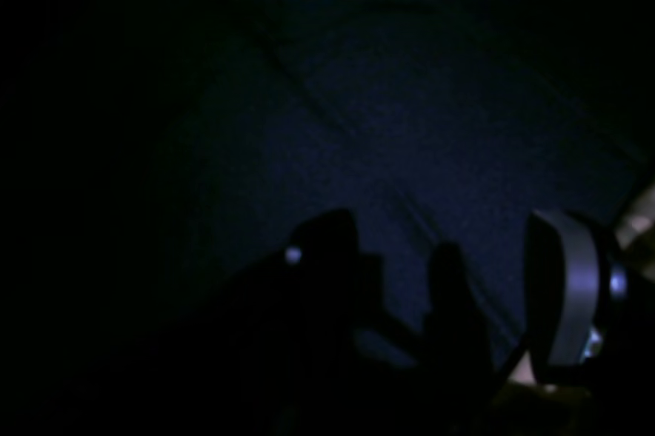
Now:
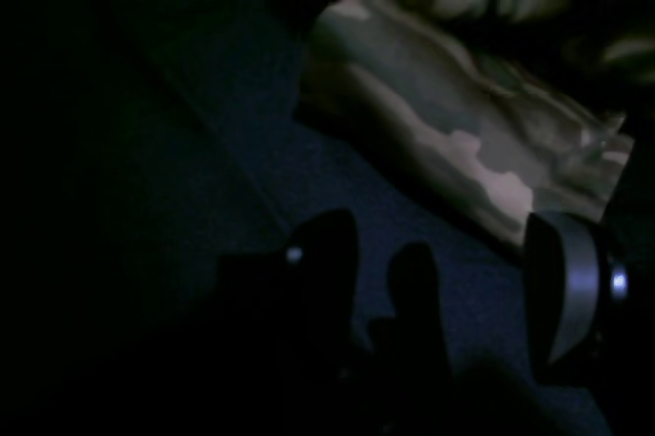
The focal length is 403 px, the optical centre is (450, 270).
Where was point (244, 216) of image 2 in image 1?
[391, 211]
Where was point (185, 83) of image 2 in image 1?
[337, 98]
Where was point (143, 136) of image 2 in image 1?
[307, 147]
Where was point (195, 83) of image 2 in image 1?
[345, 97]
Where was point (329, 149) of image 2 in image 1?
[461, 147]
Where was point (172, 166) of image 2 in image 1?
[331, 170]
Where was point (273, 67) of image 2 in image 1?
[408, 77]
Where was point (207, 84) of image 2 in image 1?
[355, 97]
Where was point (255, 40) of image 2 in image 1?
[393, 54]
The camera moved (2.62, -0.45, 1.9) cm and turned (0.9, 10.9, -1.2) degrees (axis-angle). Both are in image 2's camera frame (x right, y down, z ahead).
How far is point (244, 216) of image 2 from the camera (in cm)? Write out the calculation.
In image 1: (391, 211)
Lens distortion: small
Without the rotation = (391, 211) rotated by (-0.9, -10.9, 1.2) degrees = (311, 213)
Shift in x = 311 - 244 = 67 px
Pixels from centre = 311 - 450 = -139 px
Depth = (focal length * move right - pixels from centre * move ahead) / shift = (403 * 2.62 - (-139) * 1.9) / 67 = (1055.86 - (-264.1)) / 67 = 1319.96 / 67 = 19.7 cm
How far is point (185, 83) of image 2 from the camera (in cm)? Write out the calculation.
In image 1: (337, 98)
Lens distortion: small
Without the rotation = (337, 98) rotated by (-0.9, -10.9, 1.2) degrees = (254, 90)
Shift in x = 254 - 185 = 69 px
Pixels from centre = 254 - 450 = -196 px
Depth = (focal length * move right - pixels from centre * move ahead) / shift = (403 * 2.62 - (-196) * 1.9) / 69 = (1055.86 - (-372.4)) / 69 = 1428.26 / 69 = 20.7 cm
